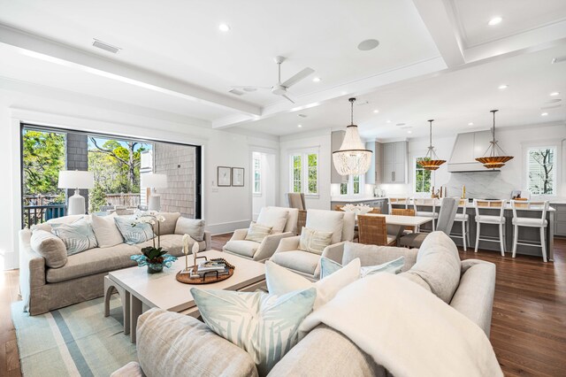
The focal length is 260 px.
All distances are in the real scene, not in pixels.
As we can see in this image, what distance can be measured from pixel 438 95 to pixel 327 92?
197 centimetres

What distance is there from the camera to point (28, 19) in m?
2.54

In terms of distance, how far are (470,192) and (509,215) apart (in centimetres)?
327

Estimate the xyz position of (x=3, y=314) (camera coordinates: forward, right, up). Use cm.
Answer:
(252, -267, -120)

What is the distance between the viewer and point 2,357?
1.92 metres

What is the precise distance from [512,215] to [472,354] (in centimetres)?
536

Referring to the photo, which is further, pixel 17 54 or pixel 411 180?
pixel 411 180

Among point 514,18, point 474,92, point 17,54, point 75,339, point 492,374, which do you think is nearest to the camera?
point 492,374

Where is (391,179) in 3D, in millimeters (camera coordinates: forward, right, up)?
(9023, 3697, 317)

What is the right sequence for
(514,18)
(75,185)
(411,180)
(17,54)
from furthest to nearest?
(411,180) > (75,185) > (17,54) > (514,18)

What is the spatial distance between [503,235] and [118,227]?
634 cm

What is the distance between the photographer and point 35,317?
2465 mm

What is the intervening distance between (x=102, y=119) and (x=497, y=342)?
6.10 m

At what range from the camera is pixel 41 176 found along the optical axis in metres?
4.97

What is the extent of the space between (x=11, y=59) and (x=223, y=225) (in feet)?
15.4

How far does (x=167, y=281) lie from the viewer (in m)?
2.26

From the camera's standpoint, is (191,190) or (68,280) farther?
(191,190)

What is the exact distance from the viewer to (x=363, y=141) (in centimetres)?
873

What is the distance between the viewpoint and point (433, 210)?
17.5 feet

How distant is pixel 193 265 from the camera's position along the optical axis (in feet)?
8.68

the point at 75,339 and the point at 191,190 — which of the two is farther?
the point at 191,190

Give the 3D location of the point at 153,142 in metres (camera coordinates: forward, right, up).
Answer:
(5.71, -2.80, 1.00)

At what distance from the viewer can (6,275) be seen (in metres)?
3.62
